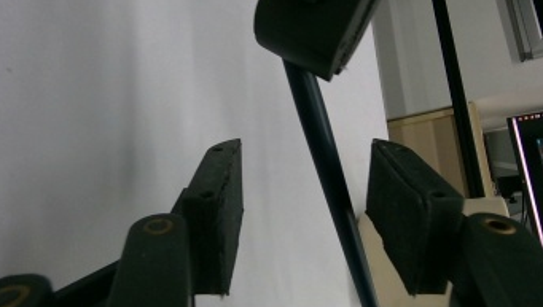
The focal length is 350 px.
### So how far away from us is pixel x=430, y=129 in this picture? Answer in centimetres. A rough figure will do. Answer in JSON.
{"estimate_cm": 139}

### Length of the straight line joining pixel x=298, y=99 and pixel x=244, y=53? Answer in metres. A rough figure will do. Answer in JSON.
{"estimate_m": 0.10}

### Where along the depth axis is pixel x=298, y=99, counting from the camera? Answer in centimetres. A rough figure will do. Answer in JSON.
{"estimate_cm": 10}

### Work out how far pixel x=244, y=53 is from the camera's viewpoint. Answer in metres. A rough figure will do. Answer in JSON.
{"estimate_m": 0.19}

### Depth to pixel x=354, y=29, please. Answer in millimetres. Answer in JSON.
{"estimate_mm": 83}

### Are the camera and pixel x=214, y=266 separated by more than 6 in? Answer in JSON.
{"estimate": false}

